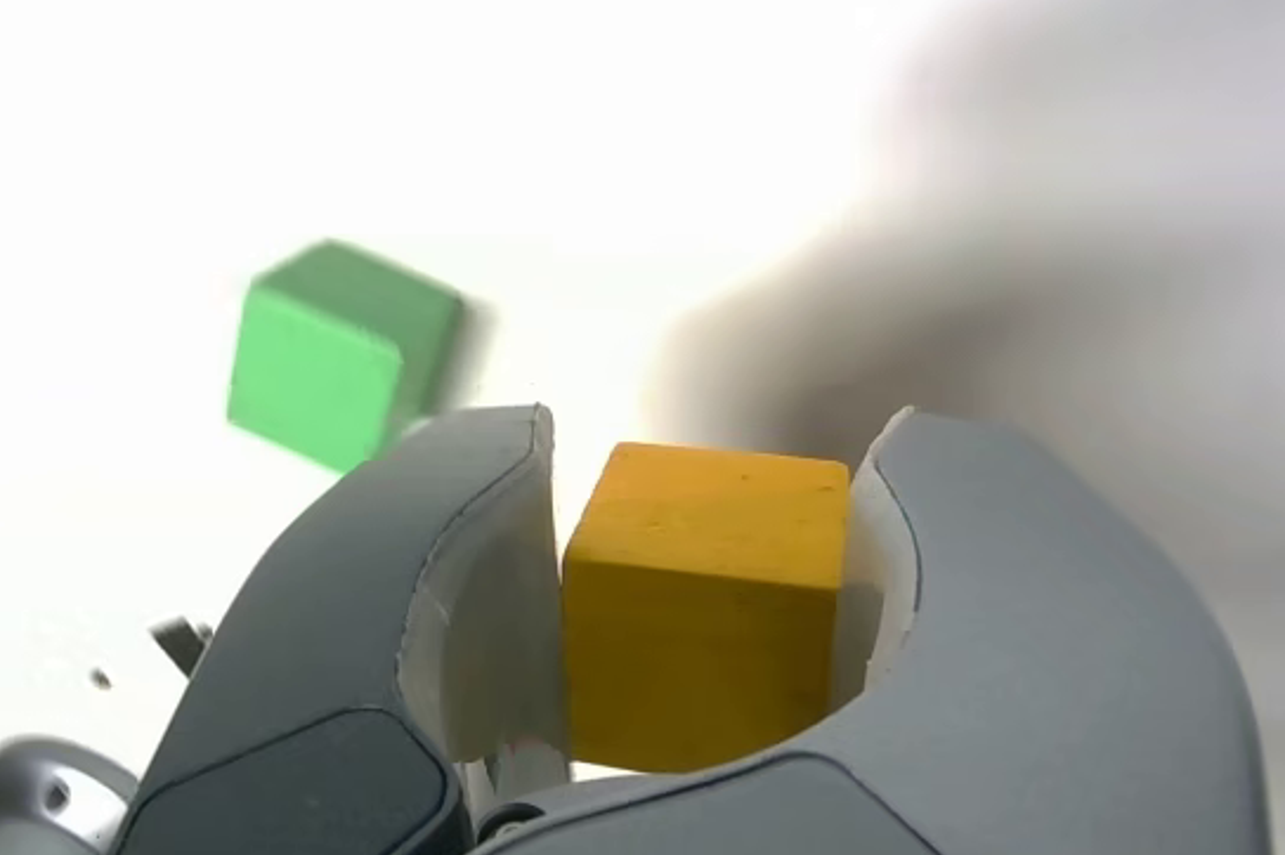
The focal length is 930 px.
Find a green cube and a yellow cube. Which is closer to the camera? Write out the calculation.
Green cube: pixel (346, 338), depth: about 20.8 cm
Yellow cube: pixel (728, 641), depth: about 12.1 cm
Depths: 12.1 < 20.8
Closer to the camera: yellow cube
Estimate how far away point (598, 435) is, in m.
0.249
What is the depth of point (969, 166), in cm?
19.4
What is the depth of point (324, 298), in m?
0.215
